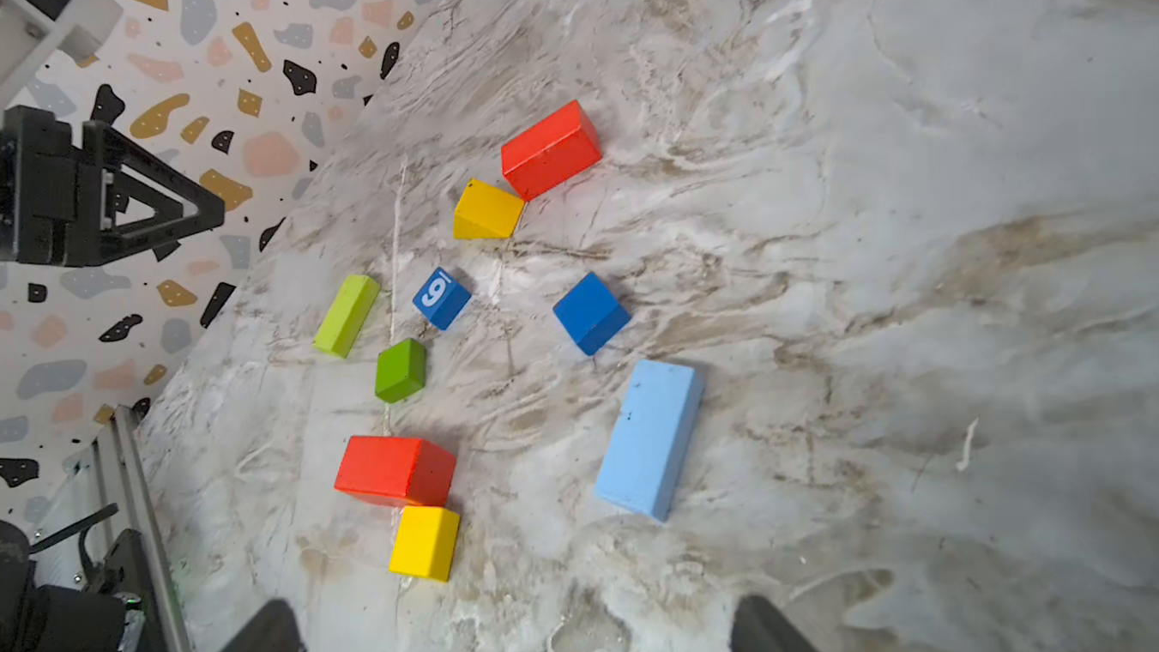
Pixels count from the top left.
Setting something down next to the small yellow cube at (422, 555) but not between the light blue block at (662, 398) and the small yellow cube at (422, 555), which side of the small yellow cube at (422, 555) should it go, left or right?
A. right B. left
B.
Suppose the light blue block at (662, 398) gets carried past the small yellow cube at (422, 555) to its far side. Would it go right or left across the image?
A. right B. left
B.
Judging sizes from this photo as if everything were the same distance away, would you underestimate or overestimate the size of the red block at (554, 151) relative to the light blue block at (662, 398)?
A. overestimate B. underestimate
B.
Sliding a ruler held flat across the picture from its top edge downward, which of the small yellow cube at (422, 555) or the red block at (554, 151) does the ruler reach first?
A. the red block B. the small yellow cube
A.
